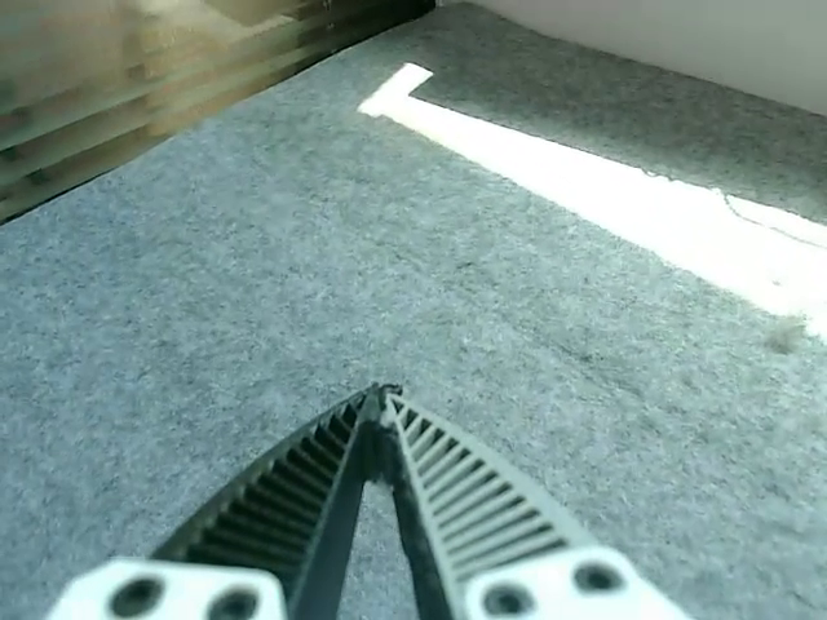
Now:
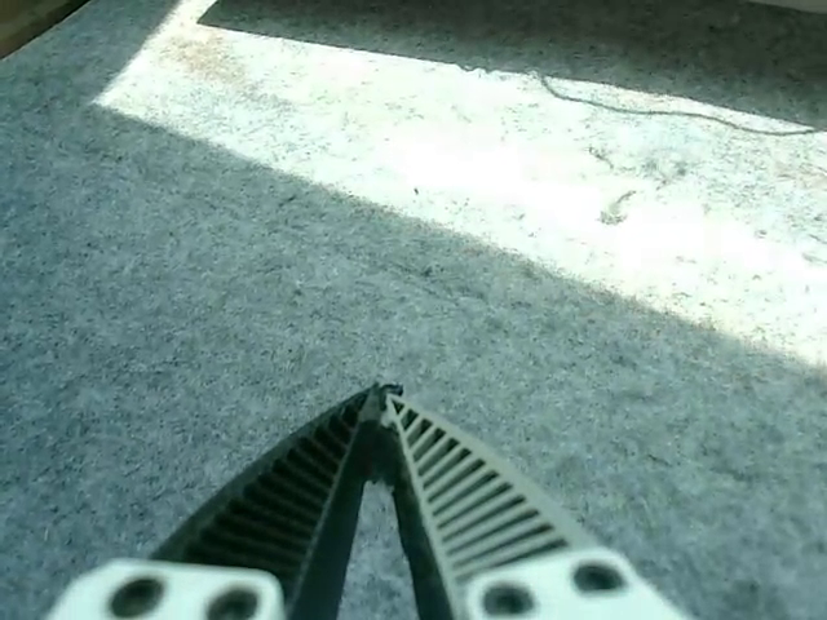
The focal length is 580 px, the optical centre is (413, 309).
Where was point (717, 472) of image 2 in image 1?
out of view
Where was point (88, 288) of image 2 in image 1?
[285, 305]
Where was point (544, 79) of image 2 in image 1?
[727, 197]
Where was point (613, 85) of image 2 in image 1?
[798, 215]
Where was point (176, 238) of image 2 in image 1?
[363, 278]
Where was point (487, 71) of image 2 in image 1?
[670, 180]
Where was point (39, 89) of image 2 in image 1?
[269, 131]
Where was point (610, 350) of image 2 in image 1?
[766, 476]
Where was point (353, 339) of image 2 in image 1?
[509, 404]
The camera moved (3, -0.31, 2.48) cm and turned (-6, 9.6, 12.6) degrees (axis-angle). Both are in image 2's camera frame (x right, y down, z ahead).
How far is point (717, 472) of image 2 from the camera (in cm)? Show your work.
Same point in image 1: out of view, so can't triangulate
Depth by eye ≈ 20.8 cm
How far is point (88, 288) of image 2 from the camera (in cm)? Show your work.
Same point in image 1: (285, 305)
Lens distortion: small
Corrected for the turn = (285, 305) rotated by (6, -9.6, -12.6) degrees = (174, 283)
Shift in x = 174 − 88 = 86 px
Pixels from centre = 174 − 413 = -239 px
Depth = (focal length × move right − pixels from centre × move ahead) / shift = (580 × 3 − (-239) × 2.48) / 86 = (1740 − (-592.72)) / 86 = 2332.72 / 86 = 27.1 cm
